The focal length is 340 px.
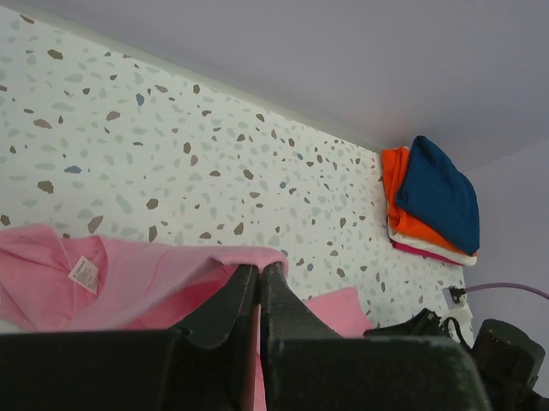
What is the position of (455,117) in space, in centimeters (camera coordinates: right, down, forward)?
(37.7, -19.5, 71.4)

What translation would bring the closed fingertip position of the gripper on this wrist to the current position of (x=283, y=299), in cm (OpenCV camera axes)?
(0.9, 0.1, -5.5)

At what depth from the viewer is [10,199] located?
397mm

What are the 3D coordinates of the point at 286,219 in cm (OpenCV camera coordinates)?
(1.1, 2.0, 59.9)

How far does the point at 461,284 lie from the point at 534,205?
252 millimetres

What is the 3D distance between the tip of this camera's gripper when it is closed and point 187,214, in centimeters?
38.3

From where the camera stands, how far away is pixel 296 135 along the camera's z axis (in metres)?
0.674

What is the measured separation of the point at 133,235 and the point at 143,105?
21.0cm

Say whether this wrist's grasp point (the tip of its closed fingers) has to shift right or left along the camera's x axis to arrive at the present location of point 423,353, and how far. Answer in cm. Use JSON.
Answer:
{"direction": "right", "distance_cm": 2.2}

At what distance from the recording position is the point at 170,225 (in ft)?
1.603

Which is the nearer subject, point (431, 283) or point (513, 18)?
point (513, 18)

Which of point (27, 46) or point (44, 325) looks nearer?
point (44, 325)

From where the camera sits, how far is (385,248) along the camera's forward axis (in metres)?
0.713

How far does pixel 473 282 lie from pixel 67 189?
91.5 cm

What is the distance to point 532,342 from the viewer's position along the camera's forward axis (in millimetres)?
415

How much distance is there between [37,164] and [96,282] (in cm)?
17.1

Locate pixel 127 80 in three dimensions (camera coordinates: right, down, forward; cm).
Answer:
(-23.9, -20.0, 52.0)

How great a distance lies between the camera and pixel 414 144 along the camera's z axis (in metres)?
0.759

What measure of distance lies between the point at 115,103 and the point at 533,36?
659 millimetres

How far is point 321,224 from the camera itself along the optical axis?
2.096 ft

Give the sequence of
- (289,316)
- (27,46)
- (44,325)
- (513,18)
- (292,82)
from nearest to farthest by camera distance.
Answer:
(289,316), (44,325), (27,46), (513,18), (292,82)

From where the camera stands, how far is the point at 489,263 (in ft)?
2.747

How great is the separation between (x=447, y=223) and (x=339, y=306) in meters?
0.296

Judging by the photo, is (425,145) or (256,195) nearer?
(256,195)

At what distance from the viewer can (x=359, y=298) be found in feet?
2.088

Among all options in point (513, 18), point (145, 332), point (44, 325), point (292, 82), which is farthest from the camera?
point (292, 82)

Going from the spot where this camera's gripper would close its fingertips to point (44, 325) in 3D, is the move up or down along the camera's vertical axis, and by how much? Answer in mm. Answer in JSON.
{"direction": "down", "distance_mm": 107}
